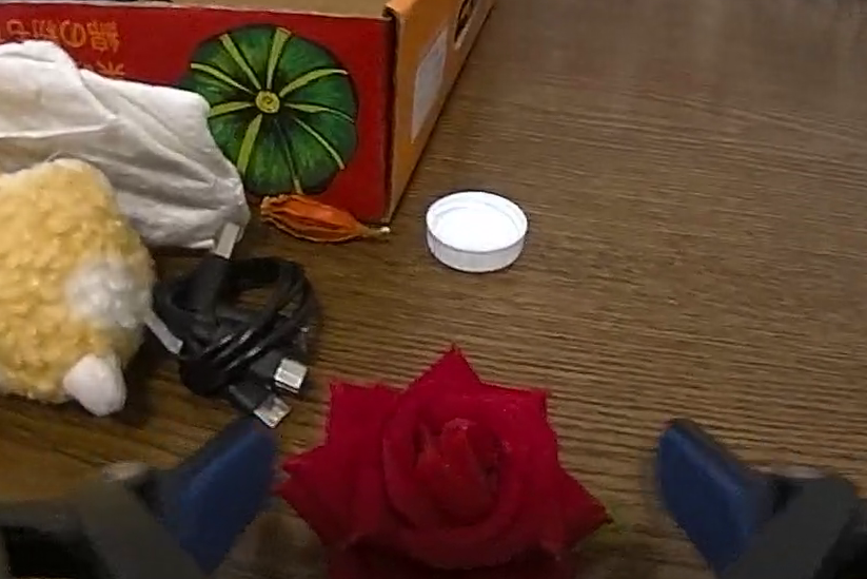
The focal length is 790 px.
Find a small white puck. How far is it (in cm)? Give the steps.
Pixel: (476, 233)
Endpoints: (427, 232), (527, 232)
Size in pixels = 527 - 427 = 100 px
True size ≈ 3.0 cm
Distance from the camera = focal length * true size / size in pixels = 790 * 3.0 / 100 = 23.7 cm
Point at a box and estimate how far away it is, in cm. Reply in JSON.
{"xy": [318, 81], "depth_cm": 21.5}
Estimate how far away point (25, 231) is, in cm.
15.6
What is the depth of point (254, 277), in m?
0.21
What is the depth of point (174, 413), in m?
0.18
